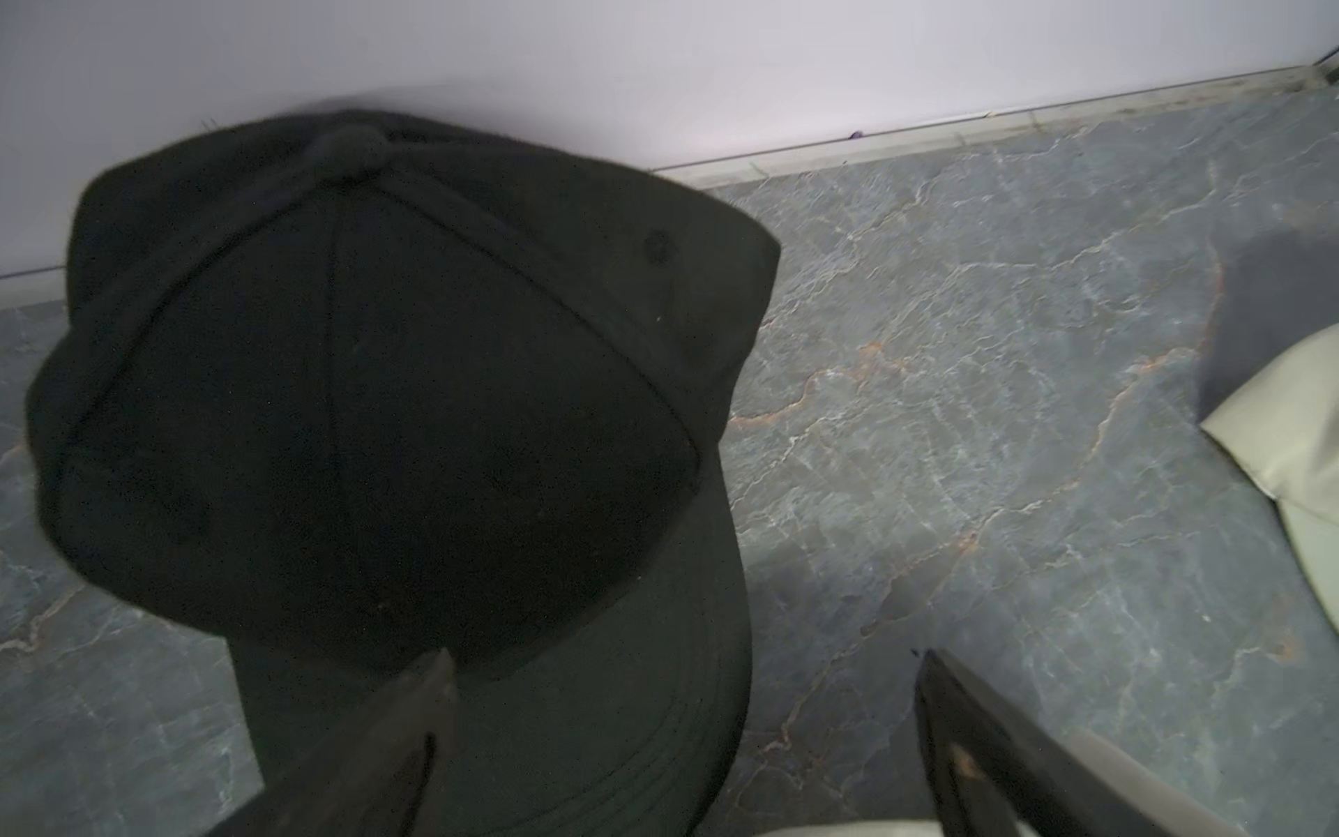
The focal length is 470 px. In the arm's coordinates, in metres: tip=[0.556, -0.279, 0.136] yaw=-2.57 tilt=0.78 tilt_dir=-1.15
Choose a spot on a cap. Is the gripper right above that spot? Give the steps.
Cap: pixel (379, 399)
Spot straight below the gripper: (642, 629)
Error right in the picture: about -0.061 m
Error up in the picture: about 0.051 m
Picture right, in the arm's axes = (cos(yaw), sin(yaw)) = (cos(-2.57), sin(-2.57)) = (-0.841, -0.541)
Picture up, in the arm's axes = (-sin(yaw), cos(yaw)) = (0.541, -0.841)
Move = error right * picture right + error up * picture up = -0.061 * (-0.841, -0.541) + 0.051 * (0.541, -0.841) = (0.079, -0.010) m
Goal = tip + move = (0.556, -0.279) + (0.079, -0.010) = (0.635, -0.289) m
Distance to move = sqrt(0.079^2 + (-0.010)^2) = 0.080 m
Lined up (within 0.02 m)? 0.080 >= 0.02, so no
